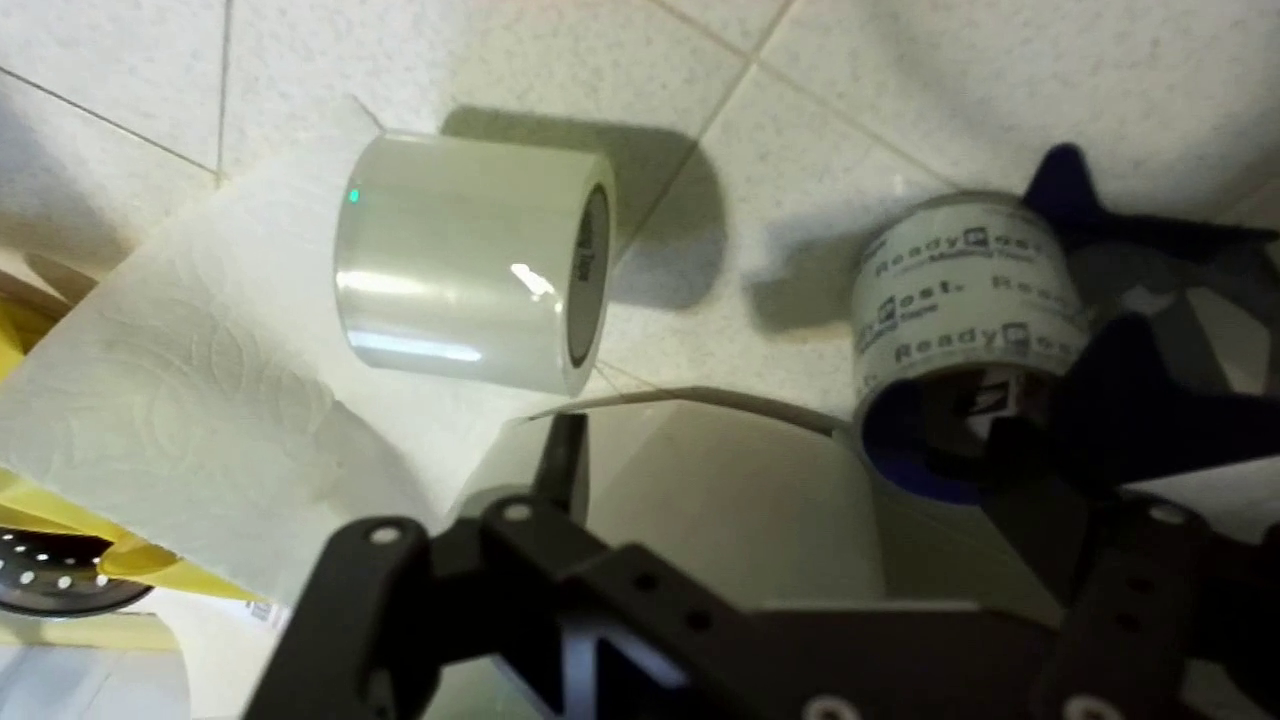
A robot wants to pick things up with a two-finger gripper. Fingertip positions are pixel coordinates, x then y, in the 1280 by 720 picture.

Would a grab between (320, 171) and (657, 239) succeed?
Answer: Yes

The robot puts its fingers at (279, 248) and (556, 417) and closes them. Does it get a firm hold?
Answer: No

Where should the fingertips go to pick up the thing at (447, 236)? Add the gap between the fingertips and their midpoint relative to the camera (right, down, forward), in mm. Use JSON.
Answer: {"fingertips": [[323, 150], [637, 350]], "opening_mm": 87, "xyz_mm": [-37, -25, 178]}

